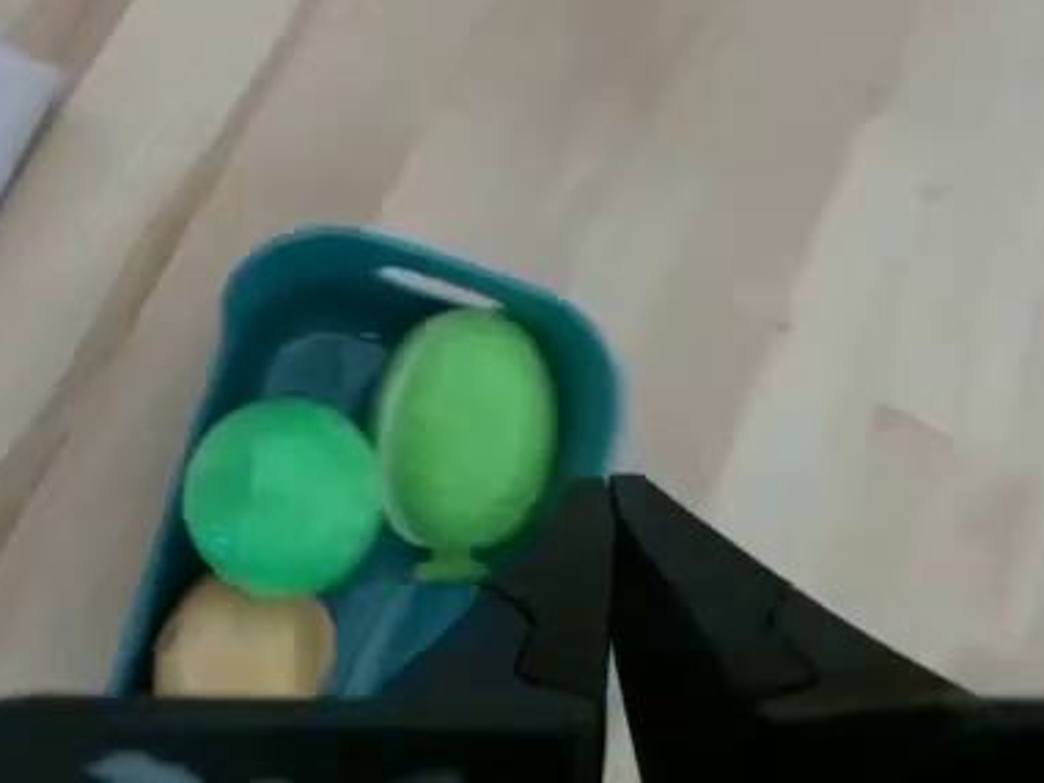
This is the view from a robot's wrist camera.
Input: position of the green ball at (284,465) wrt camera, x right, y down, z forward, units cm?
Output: (-5.4, 2.5, 20.5)
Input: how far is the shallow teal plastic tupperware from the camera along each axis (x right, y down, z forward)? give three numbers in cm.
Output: (-4.8, -1.8, 23.3)
